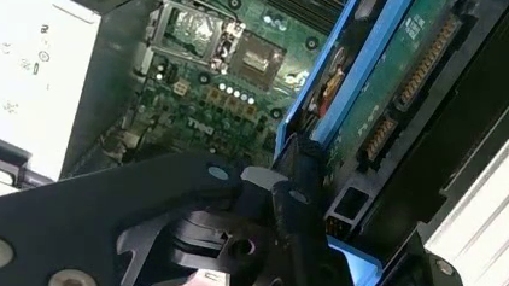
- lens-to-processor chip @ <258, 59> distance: 0.43 meters
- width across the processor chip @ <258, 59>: 0.04 meters
